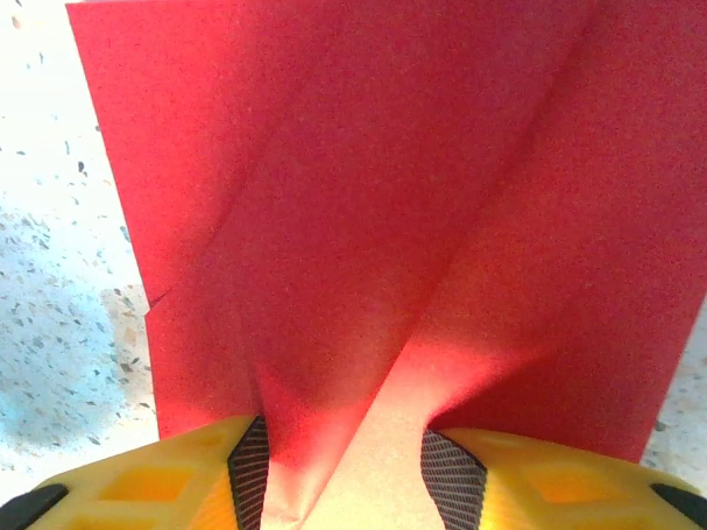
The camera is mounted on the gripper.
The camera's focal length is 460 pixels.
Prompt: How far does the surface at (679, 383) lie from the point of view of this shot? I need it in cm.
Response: 6.7 centimetres from the camera.

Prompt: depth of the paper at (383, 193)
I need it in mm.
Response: Looks like 68 millimetres.

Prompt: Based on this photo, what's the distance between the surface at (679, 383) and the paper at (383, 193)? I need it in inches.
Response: Around 2.1 inches.

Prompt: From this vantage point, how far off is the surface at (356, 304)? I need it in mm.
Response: Looks like 78 millimetres.

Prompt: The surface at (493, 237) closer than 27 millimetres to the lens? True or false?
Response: false

